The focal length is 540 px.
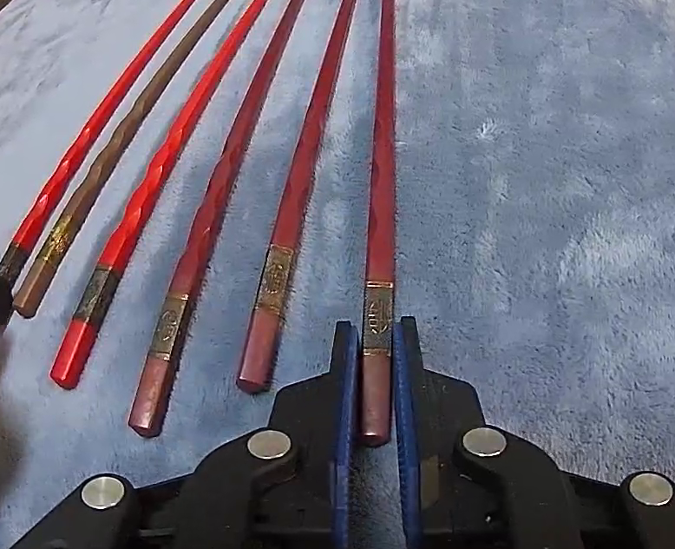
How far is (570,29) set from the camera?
0.174 metres

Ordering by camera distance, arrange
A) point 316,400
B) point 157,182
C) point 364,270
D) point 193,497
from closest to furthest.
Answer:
point 193,497, point 316,400, point 364,270, point 157,182

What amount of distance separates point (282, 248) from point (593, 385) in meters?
0.088

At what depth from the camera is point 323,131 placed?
0.172m

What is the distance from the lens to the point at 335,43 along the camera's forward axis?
197 millimetres

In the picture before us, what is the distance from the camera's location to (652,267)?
0.389ft

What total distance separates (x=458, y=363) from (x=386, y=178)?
0.197 feet

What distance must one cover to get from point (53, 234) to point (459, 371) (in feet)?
0.473

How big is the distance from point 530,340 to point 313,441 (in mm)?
62

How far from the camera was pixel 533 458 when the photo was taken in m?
0.072

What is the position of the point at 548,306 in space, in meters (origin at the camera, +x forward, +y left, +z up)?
(0.122, -0.050, -0.008)

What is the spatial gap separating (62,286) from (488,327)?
0.440ft

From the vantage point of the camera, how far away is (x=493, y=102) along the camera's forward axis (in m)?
0.163

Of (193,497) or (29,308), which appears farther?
(29,308)

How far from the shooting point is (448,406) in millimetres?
87

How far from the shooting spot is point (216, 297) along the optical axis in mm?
146

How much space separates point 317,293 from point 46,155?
15.2cm

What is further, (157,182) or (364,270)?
(157,182)

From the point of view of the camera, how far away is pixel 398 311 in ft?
0.431

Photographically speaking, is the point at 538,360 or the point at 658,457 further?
the point at 538,360

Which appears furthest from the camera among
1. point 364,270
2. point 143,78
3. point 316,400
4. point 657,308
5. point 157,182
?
point 143,78

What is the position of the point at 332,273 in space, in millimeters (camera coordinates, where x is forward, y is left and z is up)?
(143, 1, 0)

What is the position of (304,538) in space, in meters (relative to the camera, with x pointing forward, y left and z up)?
(0.065, 0.005, -0.035)
